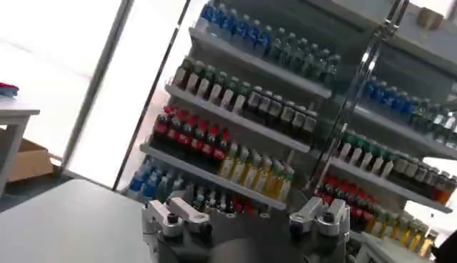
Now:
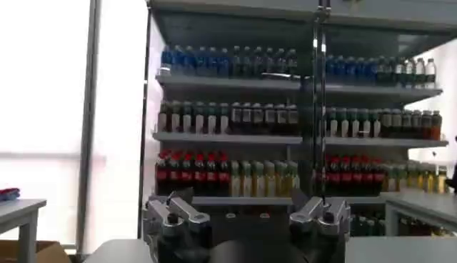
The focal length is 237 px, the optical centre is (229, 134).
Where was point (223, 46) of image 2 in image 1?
[268, 24]
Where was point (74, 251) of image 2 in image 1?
[59, 163]
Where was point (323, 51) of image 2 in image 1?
[370, 69]
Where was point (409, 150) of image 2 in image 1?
[408, 202]
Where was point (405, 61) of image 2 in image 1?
[449, 114]
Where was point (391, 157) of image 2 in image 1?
[388, 202]
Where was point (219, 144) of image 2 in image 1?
[227, 121]
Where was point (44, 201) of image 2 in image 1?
[38, 110]
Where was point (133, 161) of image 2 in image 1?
[139, 103]
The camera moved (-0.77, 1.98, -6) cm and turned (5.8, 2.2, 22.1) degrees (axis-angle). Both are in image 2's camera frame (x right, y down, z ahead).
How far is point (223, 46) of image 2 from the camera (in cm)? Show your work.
In image 1: (268, 24)
Lens distortion: small
Corrected for the turn = (268, 24) rotated by (-5.8, -2.2, -22.1) degrees = (220, 47)
Disparity in x = 220 - 223 = -3 px, too small to triangulate
Depth ~ 175.7 cm
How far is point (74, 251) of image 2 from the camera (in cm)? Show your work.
In image 1: (59, 163)
Lens distortion: small
Corrected for the turn = (59, 163) rotated by (-5.8, -2.2, -22.1) degrees = (69, 256)
Disparity in x = 69 - 74 = -5 px, too small to triangulate
Depth ~ 185.7 cm
